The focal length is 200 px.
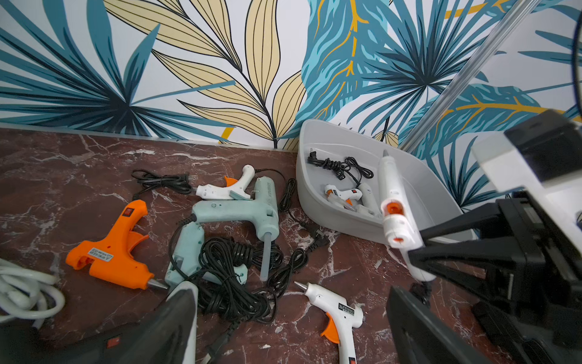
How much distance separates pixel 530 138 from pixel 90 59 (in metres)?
0.58

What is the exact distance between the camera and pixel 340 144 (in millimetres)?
655

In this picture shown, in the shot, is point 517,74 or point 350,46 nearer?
point 350,46

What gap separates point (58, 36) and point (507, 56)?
3.341 ft

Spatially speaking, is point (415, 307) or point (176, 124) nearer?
point (415, 307)

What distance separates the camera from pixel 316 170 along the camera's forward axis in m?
0.59

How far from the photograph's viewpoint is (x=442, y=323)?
71mm

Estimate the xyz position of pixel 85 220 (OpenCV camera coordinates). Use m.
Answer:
(-0.310, 0.057, 0.307)

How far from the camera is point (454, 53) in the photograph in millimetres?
598

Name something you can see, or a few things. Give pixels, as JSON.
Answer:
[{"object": "black cord", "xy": [340, 166]}]

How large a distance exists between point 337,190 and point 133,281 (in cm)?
43.1

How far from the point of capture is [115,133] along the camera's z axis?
0.46 meters

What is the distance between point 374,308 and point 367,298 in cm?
2.0

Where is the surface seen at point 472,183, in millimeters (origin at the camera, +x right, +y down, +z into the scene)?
(568, 6, 636)

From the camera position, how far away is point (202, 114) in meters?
0.49

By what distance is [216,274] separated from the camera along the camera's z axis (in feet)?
0.92

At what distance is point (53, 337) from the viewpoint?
22.3 centimetres

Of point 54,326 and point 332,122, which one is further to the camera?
point 332,122
